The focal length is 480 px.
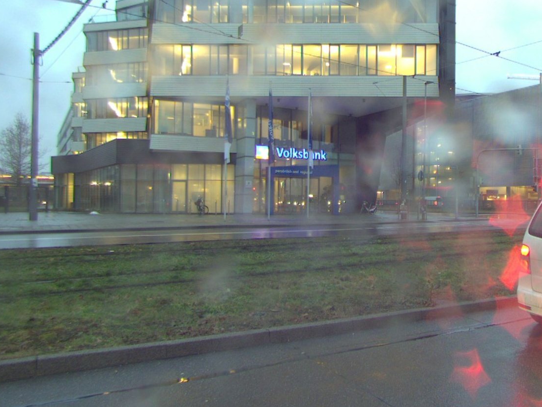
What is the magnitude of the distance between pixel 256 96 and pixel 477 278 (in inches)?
1214

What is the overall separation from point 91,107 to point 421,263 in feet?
182

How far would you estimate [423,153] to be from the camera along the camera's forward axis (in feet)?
102

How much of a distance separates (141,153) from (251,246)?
1097 inches

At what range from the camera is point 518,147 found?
3886cm

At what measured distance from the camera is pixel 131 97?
55793 millimetres

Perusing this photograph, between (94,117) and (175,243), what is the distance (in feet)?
154

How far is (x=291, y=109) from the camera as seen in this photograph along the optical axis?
40282 mm

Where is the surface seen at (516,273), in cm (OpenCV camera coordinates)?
(273, 75, 511)

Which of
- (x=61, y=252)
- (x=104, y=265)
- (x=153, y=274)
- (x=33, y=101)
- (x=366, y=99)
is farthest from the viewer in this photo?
(x=366, y=99)

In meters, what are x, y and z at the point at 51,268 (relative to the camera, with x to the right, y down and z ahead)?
(-3.83, 1.10, 9.09)

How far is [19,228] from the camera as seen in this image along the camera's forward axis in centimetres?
1788

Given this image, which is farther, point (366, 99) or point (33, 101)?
point (366, 99)

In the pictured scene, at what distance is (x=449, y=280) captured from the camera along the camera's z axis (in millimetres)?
7436

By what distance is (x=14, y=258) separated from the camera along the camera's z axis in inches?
431

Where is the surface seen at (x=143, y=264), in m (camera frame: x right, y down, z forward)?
(-2.40, 1.11, 9.65)

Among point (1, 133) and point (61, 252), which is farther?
point (1, 133)

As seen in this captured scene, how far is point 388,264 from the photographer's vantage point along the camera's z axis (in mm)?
9162

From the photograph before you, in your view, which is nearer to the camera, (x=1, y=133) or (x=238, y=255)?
(x=238, y=255)

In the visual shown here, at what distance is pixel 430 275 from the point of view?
777 cm

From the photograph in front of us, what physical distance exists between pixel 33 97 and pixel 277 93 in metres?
15.8

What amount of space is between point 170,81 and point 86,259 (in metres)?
27.3

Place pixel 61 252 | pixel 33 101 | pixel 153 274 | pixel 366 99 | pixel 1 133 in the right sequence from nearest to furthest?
pixel 153 274
pixel 61 252
pixel 33 101
pixel 366 99
pixel 1 133
